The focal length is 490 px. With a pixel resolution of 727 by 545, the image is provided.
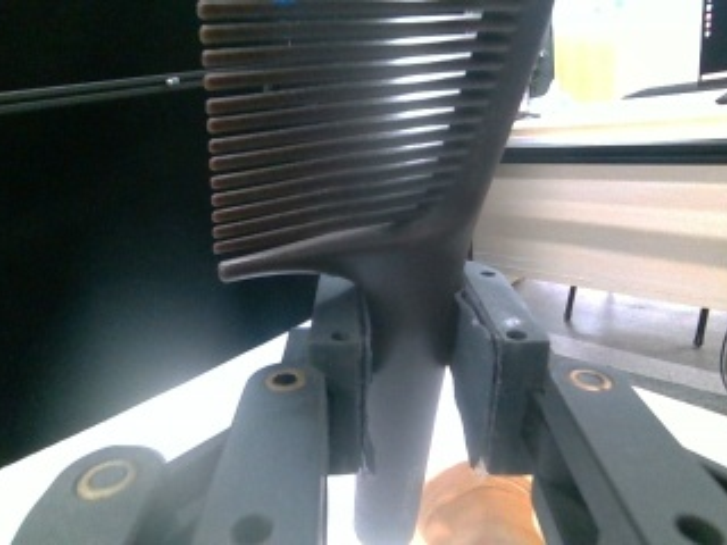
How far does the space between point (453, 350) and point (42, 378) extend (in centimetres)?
121.7

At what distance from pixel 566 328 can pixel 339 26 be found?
1.921 metres

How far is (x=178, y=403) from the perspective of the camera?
477 millimetres

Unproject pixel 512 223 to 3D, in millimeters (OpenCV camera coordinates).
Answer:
(497, -164, 1648)

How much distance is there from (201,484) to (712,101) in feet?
5.203

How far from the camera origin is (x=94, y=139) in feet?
3.431

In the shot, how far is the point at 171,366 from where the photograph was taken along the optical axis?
1.226m

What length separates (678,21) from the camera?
85.93 inches

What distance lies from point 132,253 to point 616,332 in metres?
1.572

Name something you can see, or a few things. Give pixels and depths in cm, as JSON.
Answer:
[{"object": "cup", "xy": [478, 512], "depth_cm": 24.0}]

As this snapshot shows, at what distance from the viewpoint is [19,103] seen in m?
0.953

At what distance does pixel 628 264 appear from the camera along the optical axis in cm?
140.5

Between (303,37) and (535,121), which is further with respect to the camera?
(535,121)

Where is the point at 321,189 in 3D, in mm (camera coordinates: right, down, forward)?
(-7, -14, 81)

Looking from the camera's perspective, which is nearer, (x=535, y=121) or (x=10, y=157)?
(x=10, y=157)

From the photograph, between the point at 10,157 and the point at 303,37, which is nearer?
the point at 303,37

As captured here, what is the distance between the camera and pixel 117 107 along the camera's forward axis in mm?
1069

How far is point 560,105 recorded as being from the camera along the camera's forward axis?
5.795 ft
